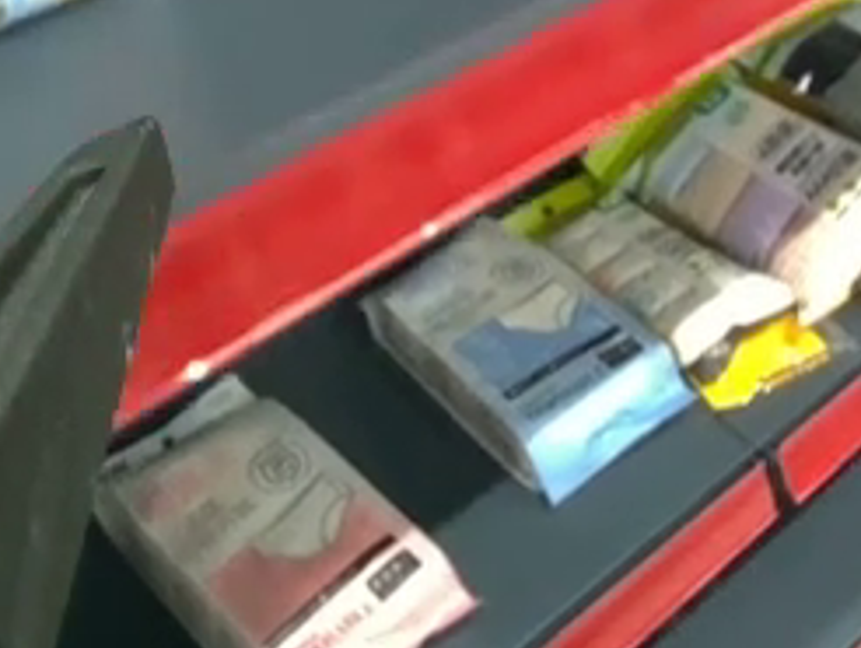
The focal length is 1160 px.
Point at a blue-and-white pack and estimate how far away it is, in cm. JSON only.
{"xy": [526, 352], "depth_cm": 75.4}
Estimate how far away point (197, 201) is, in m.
0.304
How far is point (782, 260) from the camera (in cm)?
80.4
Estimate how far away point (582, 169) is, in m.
0.942
